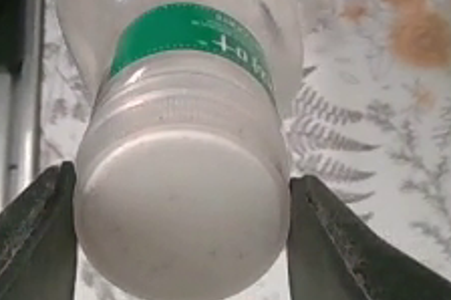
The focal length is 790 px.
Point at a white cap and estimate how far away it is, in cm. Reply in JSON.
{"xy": [184, 156], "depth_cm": 13.5}
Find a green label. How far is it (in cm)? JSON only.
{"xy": [166, 29], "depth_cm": 17.5}
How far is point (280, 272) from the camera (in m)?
0.448
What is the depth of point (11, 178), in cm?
50.3
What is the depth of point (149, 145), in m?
0.135
